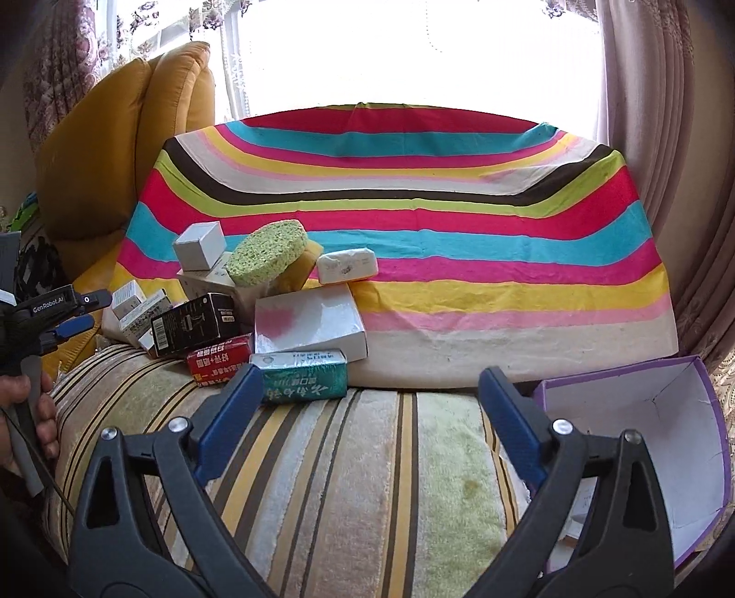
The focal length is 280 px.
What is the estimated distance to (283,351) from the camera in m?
0.205

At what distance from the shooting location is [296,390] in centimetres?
18.5

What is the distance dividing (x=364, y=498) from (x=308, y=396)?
9.0cm

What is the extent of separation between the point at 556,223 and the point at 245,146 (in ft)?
2.267

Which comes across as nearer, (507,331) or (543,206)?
(507,331)

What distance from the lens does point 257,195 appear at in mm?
514

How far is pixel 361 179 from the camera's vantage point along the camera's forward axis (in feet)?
1.801

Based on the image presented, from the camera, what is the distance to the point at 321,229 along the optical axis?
398 mm

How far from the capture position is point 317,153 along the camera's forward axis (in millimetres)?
623

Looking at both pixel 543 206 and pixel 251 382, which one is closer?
pixel 251 382

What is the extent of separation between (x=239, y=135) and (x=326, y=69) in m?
0.285

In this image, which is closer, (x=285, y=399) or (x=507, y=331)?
(x=285, y=399)

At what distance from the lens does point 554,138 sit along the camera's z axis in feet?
1.623

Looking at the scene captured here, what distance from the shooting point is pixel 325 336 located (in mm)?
213

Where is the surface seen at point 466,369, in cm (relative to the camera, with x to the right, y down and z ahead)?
(8.1, 6.9, 22.4)

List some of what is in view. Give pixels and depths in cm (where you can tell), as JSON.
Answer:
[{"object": "striped cloth", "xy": [414, 221], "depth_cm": 40.8}, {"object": "purple-rimmed open box", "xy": [689, 437]}]

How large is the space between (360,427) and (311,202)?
40.4 cm

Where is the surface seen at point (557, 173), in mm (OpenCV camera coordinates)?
(350, -214, 417)
